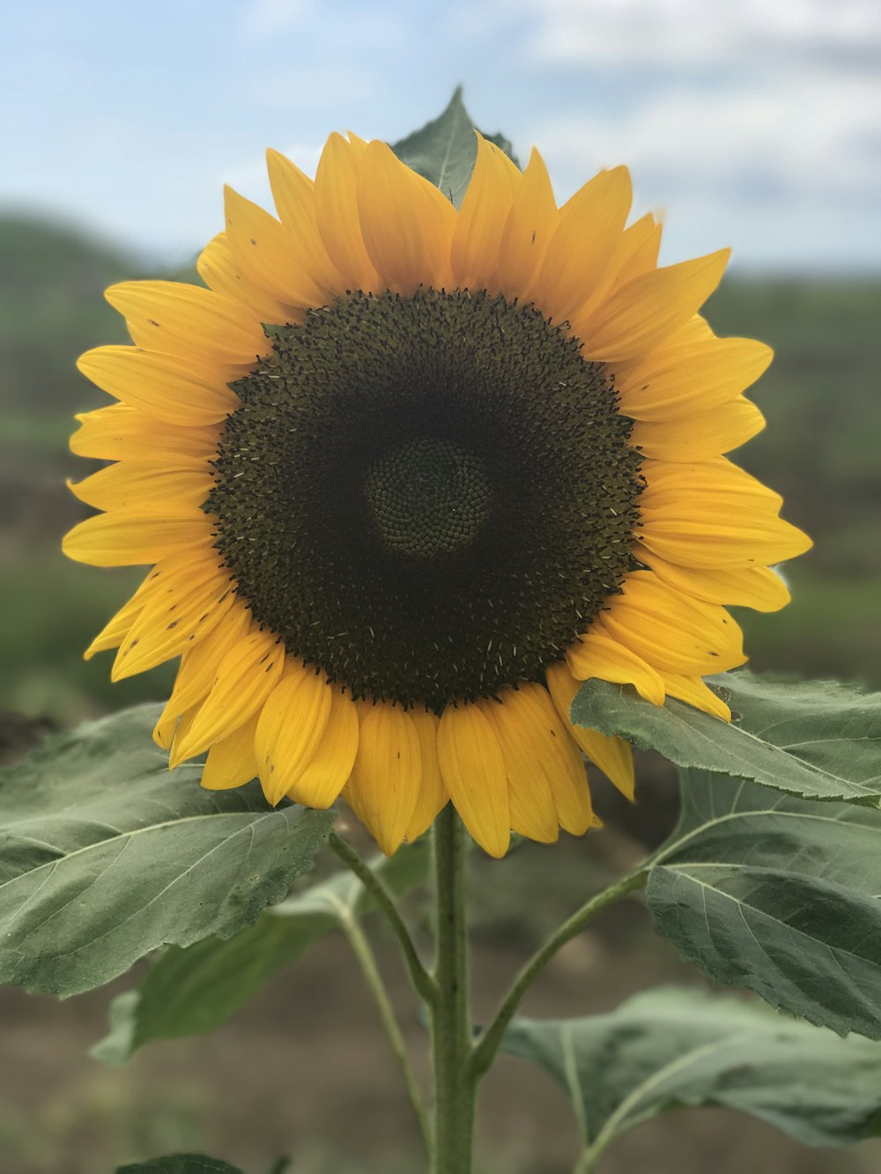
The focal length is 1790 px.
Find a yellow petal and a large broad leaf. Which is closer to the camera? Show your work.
Yellow petal: pixel (714, 518), depth ≈ 42.6 cm
Large broad leaf: pixel (242, 961), depth ≈ 56.2 cm
Depths: 42.6 < 56.2
Closer to the camera: yellow petal
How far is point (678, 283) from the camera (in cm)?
41.7
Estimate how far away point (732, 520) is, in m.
0.425
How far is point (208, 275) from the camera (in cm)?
42.3
